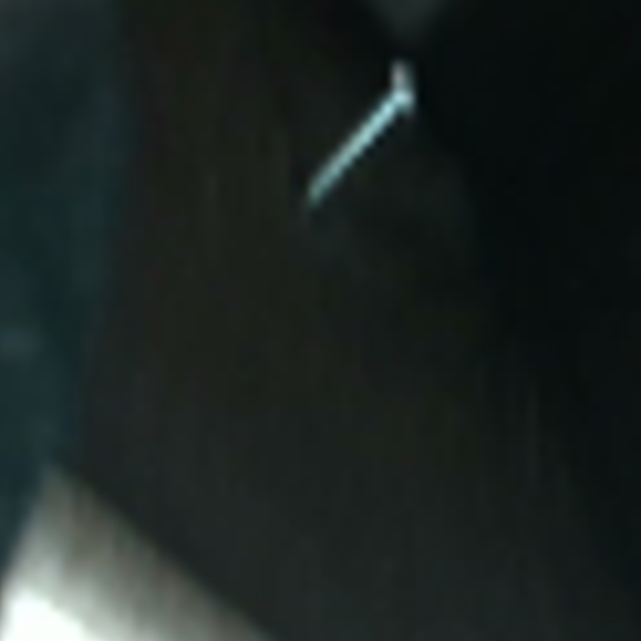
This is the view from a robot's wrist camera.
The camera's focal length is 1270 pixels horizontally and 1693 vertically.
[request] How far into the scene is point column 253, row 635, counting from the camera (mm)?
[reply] 155
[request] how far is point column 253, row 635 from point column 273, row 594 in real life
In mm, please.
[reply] 8
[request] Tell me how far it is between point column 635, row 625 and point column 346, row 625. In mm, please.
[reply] 107
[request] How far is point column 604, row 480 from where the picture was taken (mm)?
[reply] 282
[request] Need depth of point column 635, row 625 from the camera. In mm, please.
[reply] 261
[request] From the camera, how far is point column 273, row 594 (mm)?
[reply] 163
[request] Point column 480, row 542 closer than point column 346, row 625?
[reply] No
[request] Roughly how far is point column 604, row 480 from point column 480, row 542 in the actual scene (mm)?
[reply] 71
